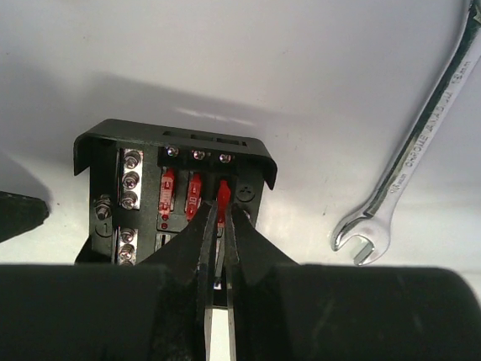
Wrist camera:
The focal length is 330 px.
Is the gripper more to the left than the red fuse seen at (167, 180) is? No
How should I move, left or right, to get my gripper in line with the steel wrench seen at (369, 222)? Right
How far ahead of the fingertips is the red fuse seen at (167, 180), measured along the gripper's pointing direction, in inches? About 0.4 inches
